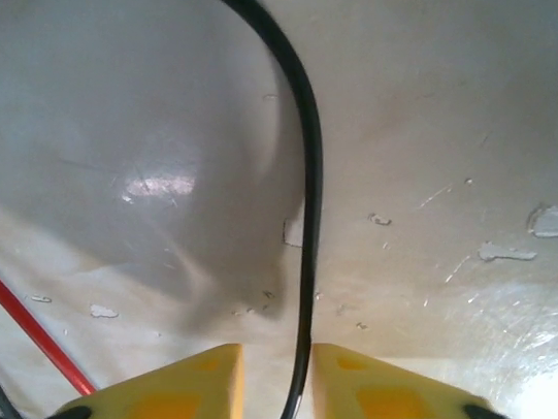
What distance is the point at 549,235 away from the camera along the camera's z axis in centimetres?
7.6

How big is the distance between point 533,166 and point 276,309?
58 millimetres

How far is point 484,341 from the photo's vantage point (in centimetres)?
9.1

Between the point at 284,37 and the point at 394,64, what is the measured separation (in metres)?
0.018

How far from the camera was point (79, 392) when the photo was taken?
11.5 centimetres

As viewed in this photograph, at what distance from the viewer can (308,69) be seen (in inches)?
2.58

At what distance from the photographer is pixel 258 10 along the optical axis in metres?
0.061

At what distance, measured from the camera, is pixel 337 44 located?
63 mm

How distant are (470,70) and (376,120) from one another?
1.6cm

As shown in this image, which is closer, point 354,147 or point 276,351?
point 354,147

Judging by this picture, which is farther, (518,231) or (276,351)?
(276,351)

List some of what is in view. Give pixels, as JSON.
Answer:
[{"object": "black cable", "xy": [308, 217]}]

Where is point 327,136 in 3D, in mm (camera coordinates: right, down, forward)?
(8, -13, 71)

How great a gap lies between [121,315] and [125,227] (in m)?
0.027

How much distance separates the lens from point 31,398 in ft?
0.405

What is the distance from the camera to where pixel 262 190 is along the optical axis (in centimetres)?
7.8

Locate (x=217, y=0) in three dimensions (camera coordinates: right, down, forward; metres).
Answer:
(-0.010, -0.032, 0.062)
